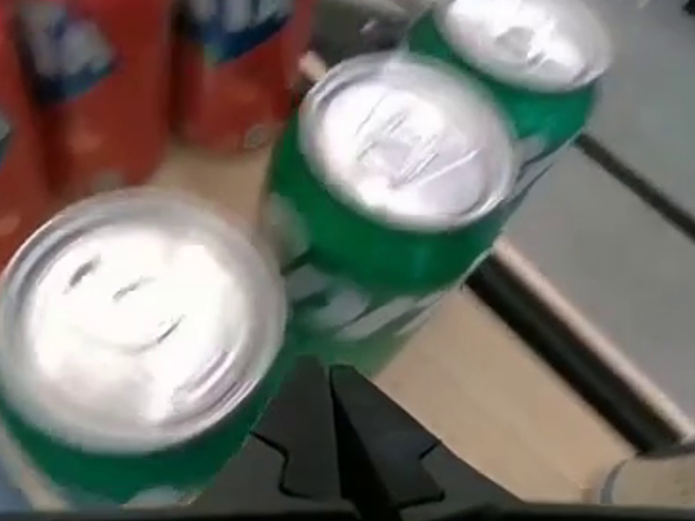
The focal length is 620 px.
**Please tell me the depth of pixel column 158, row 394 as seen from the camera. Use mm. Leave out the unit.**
105

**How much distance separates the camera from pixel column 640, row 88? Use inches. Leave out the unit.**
73

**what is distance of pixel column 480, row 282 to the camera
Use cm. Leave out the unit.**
33

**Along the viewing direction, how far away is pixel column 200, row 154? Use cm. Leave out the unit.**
29

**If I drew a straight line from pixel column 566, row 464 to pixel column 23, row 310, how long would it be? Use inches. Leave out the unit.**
9

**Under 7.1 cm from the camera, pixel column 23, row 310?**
No.

